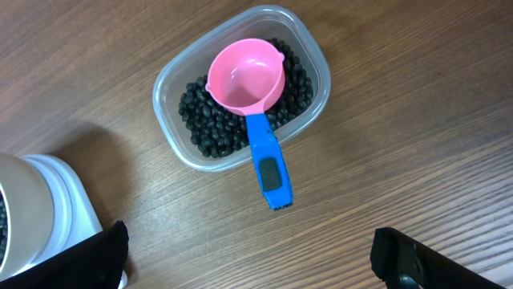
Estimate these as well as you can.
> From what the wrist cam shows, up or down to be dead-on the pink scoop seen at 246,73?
Up
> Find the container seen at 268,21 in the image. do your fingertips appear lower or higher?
Lower
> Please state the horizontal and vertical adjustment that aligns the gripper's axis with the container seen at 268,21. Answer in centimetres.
Right 1.2 cm, then up 7.5 cm
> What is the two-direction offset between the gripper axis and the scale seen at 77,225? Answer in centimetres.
Left 22.6 cm, then down 15.9 cm
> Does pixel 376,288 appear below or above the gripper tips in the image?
Below
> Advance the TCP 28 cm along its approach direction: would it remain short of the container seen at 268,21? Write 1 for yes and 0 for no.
0
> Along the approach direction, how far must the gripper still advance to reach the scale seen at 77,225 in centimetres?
~18.2 cm
